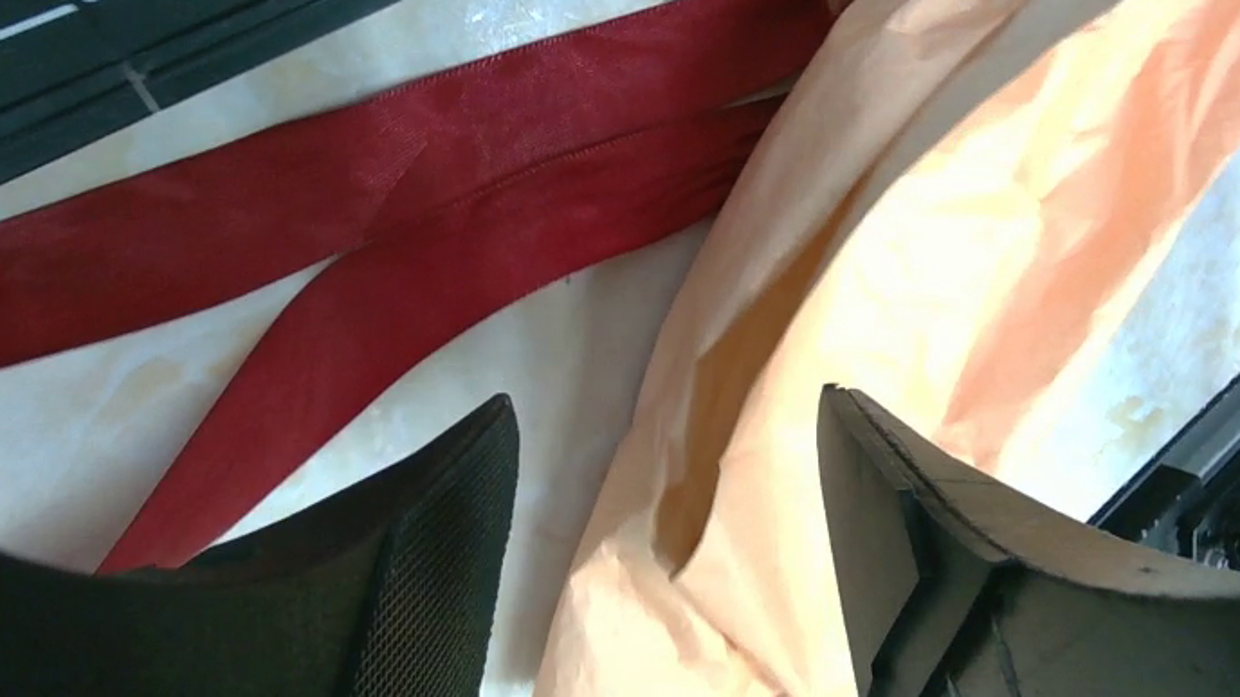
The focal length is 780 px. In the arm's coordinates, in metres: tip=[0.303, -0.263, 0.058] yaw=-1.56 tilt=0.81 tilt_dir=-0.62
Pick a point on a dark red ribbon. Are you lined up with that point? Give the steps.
Dark red ribbon: at (523, 164)
Where the gripper would land if lowered vertically: (580, 350)
Error right in the picture ≈ -0.014 m
Error up in the picture ≈ 0.044 m
Picture right, in the arm's axes = (cos(yaw), sin(yaw)) = (cos(-1.56), sin(-1.56)) = (0.011, -1.000)
Picture up, in the arm's axes = (-sin(yaw), cos(yaw)) = (1.000, 0.011)
Move = error right × picture right + error up × picture up = -0.014 × (0.011, -1.000) + 0.044 × (1.000, 0.011) = (0.044, 0.014) m
New position = tip + move = (0.303, -0.263) + (0.044, 0.014) = (0.347, -0.249) m
Distance to move = √(0.044² + 0.014²) = 0.046 m
Lined up (within 0.02 m)? 0.046 ≥ 0.02, so no
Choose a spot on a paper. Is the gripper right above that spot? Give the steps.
Paper: at (1012, 126)
Where the gripper would land if lowered vertically: (580, 350)
Error right in the picture ≈ 0.093 m
Error up in the picture ≈ 0.053 m
Picture right, in the arm's axes = (cos(yaw), sin(yaw)) = (cos(-1.56), sin(-1.56)) = (0.011, -1.000)
Picture up, in the arm's axes = (-sin(yaw), cos(yaw)) = (1.000, 0.011)
Move = error right × picture right + error up × picture up = 0.093 × (0.011, -1.000) + 0.053 × (1.000, 0.011) = (0.054, -0.092) m
New position = tip + move = (0.303, -0.263) + (0.054, -0.092) = (0.357, -0.355) m
Distance to move = √(0.054² + (-0.092)²) = 0.107 m
Lined up (within 0.02 m)? 0.107 ≥ 0.02, so no
